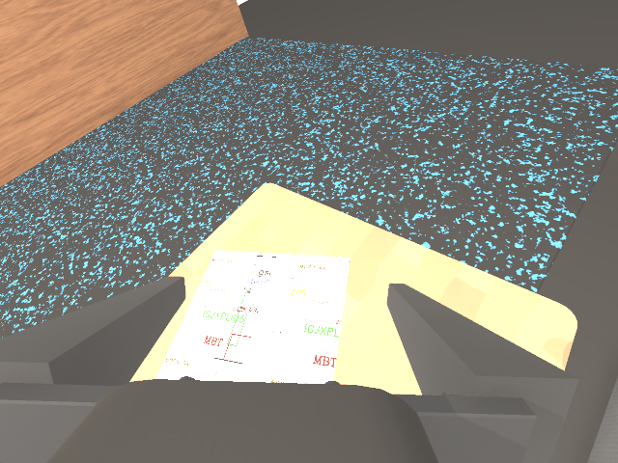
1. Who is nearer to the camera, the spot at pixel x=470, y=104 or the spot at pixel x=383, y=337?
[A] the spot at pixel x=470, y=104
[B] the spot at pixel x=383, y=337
[B] the spot at pixel x=383, y=337
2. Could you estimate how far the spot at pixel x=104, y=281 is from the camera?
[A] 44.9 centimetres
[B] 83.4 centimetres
[A] 44.9 centimetres
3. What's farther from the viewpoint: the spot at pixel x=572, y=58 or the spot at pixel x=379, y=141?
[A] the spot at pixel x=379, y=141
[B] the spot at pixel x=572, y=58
[B] the spot at pixel x=572, y=58
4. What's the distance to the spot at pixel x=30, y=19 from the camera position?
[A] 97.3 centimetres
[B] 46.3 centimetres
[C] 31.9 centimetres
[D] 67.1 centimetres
[D] 67.1 centimetres
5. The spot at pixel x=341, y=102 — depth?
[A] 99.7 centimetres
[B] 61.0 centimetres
[B] 61.0 centimetres
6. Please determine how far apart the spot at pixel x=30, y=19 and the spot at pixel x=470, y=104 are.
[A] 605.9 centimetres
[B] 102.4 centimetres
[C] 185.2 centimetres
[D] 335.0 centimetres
[B] 102.4 centimetres
